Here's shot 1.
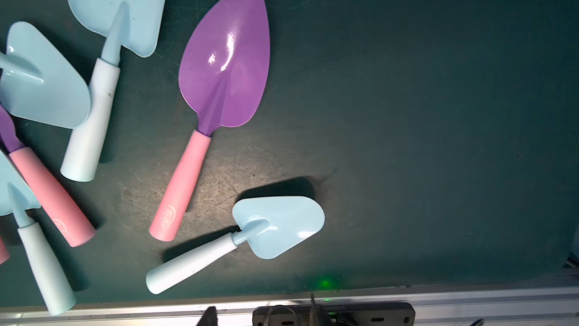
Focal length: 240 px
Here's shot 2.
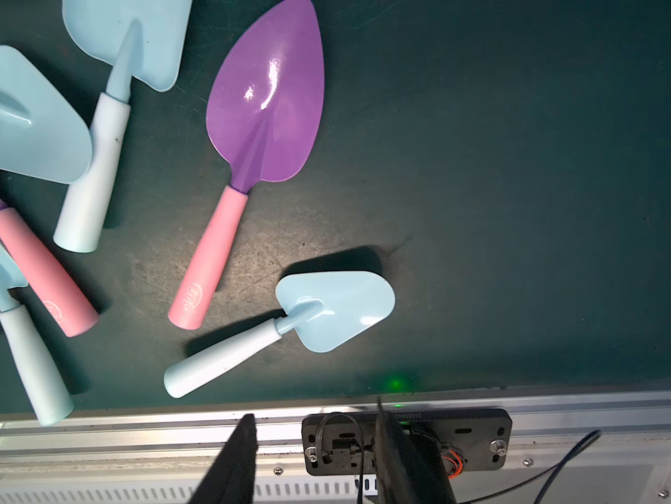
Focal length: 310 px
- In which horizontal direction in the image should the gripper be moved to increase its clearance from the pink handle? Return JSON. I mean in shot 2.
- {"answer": "right"}
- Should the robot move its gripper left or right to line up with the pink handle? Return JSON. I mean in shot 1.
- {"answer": "left"}
